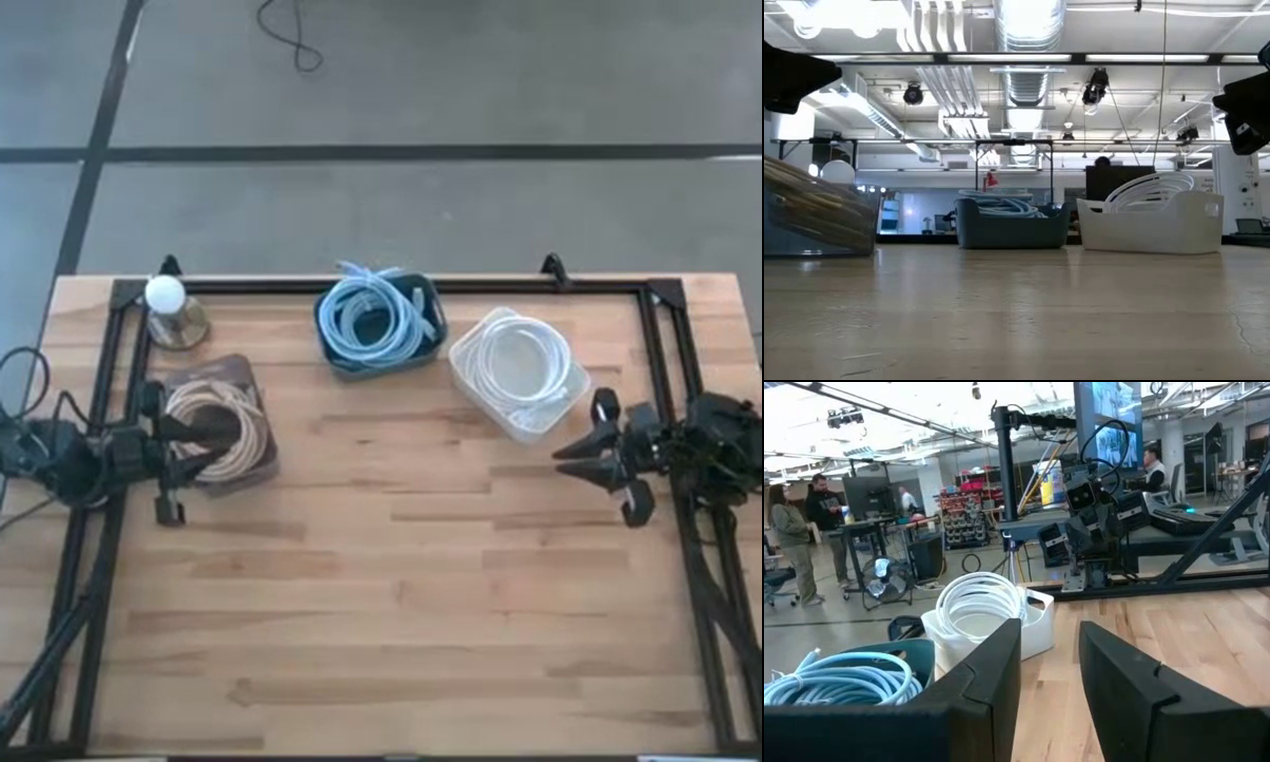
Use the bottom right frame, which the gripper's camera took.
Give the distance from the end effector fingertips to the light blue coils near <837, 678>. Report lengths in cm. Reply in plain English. Close to 37.4 centimetres.
